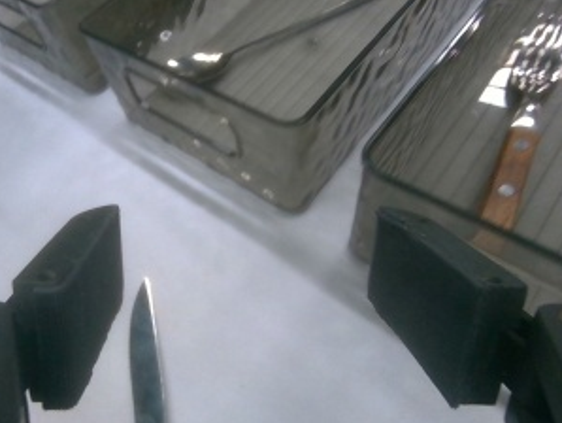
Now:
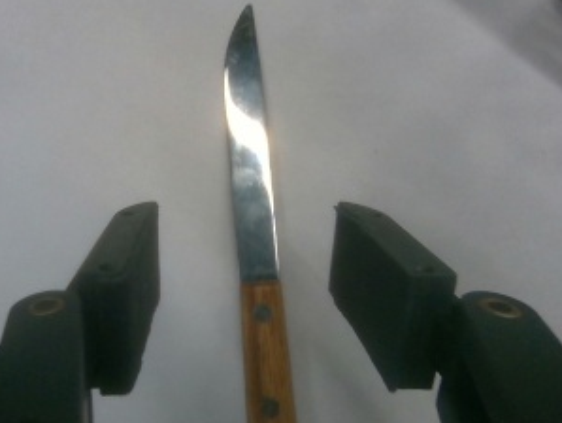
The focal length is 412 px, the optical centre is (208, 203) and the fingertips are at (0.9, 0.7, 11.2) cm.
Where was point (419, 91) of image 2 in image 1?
[268, 332]
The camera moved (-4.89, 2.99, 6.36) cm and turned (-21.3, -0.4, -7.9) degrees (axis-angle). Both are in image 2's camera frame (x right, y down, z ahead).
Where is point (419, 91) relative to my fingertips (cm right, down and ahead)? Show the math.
In image 1: (268, 332)
Lens distortion: small
Corrected for the turn = (268, 332) rotated by (21.3, 0.4, 7.9) degrees = (261, 182)
Parallax in x = 261 − 419 = -158 px
Pixels from centre = 261 − 208 = 53 px
Depth = (focal length × move right − pixels from centre × move ahead) ÷ parallax = (412 × (-4.89) − 53 × 6.36) ÷ (-158) = (-2014.68 − 337.08) ÷ (-158) = -2351.76 ÷ (-158) = 14.9 cm
Right of the camera = (x − centre x) × depth ÷ focal length = (419 − 208) × 14.9 ÷ 412 = 7.6 cm
Down from the camera = (y − centre y) × depth ÷ focal length = (91 − 203) × 14.9 ÷ 412 = -4.1 cm
From the fingertips = (right, down, depth) − fingertips = (7.6, -4.1, 14.9) − (0.9, 0.7, 11.2) = (6.7, -4.8, 3.7) cm
Between the fingers? no
